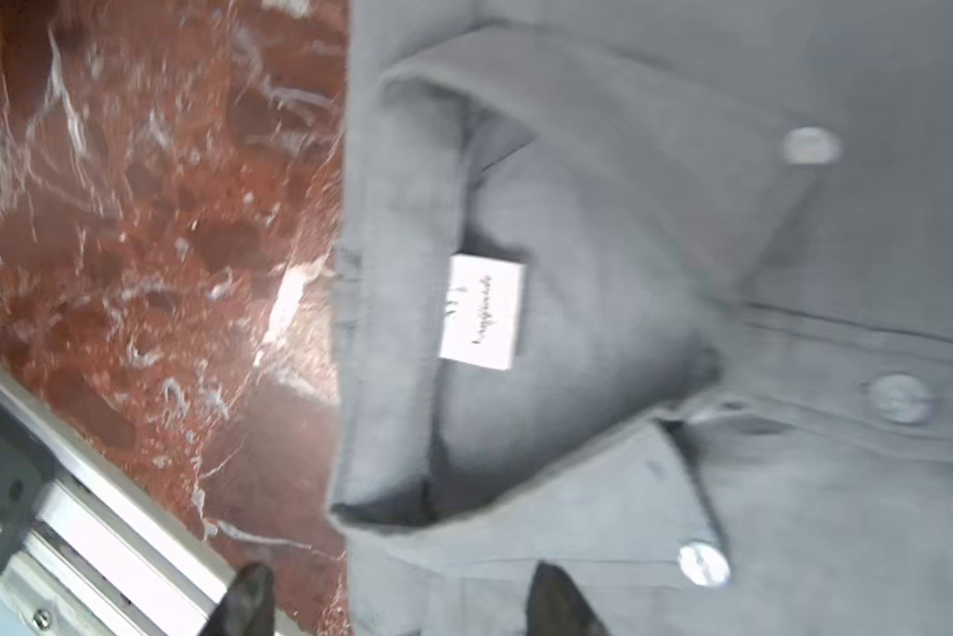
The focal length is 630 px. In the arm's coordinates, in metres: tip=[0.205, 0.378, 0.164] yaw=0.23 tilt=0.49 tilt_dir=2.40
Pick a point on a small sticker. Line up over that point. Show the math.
Small sticker: at (481, 282)
Where the gripper would land: (489, 372)
Error right in the picture ≈ -0.003 m
Error up in the picture ≈ 0.028 m
Picture right, in the arm's axes = (cos(yaw), sin(yaw)) = (cos(0.23), sin(0.23)) = (0.974, 0.228)
Picture up, in the arm's axes = (-sin(yaw), cos(yaw)) = (-0.228, 0.974)
Move = error right * picture right + error up * picture up = -0.003 * (0.974, 0.228) + 0.028 * (-0.228, 0.974) = (-0.009, 0.027) m
New position = tip + move = (0.205, 0.378) + (-0.009, 0.027) = (0.196, 0.405) m
Distance to move = sqrt((-0.009)^2 + 0.027^2) = 0.028 m
Lined up before moving (within 0.02 m)? 0.028 >= 0.02, so no
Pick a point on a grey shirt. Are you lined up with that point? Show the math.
Grey shirt: at (815, 97)
Where the gripper would land: (489, 372)
Error right in the picture ≈ 0.088 m
Error up in the picture ≈ 0.079 m
Picture right, in the arm's axes = (cos(yaw), sin(yaw)) = (cos(0.23), sin(0.23)) = (0.974, 0.228)
Picture up, in the arm's axes = (-sin(yaw), cos(yaw)) = (-0.228, 0.974)
Move = error right * picture right + error up * picture up = 0.088 * (0.974, 0.228) + 0.079 * (-0.228, 0.974) = (0.068, 0.097) m
New position = tip + move = (0.205, 0.378) + (0.068, 0.097) = (0.273, 0.475) m
Distance to move = sqrt(0.068^2 + 0.097^2) = 0.118 m
Lined up (within 0.02 m)? 0.118 >= 0.02, so no
